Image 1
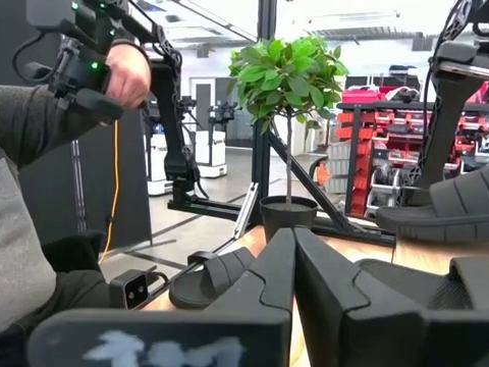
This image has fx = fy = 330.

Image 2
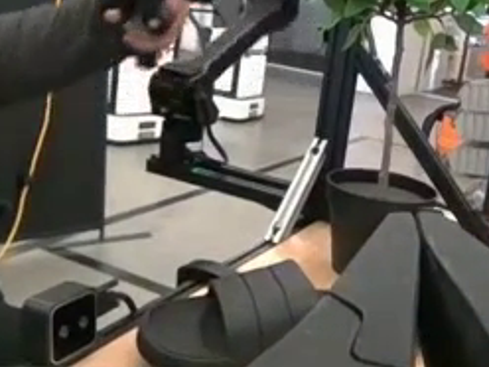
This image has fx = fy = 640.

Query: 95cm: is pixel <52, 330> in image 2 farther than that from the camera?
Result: No
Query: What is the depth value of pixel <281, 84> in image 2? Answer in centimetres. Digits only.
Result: 503.6
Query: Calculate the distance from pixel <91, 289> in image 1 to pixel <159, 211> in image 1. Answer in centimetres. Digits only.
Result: 279.3
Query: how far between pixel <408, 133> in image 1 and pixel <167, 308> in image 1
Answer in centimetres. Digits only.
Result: 205.1
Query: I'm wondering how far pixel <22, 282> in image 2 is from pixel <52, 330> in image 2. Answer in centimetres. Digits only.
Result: 201.7
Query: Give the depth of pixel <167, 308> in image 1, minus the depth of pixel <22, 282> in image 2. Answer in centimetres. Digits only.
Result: -190.4
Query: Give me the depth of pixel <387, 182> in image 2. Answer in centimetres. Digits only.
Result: 66.6
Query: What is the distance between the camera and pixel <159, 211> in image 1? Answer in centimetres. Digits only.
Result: 359.1
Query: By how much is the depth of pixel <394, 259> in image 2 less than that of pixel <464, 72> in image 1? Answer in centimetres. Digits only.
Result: 24.8
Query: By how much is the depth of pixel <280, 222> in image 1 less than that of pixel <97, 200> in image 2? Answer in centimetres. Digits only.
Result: 215.5
